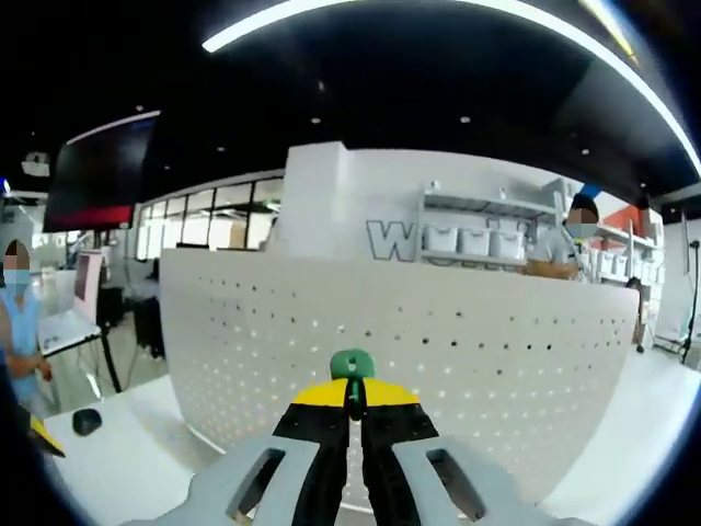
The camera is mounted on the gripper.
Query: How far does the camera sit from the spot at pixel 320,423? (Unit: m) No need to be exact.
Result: 0.07 metres
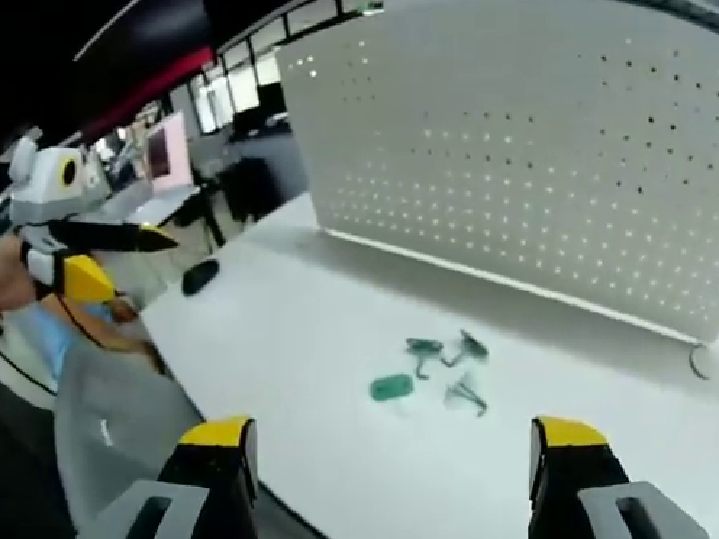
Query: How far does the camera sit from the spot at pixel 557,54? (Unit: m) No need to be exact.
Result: 0.19 metres
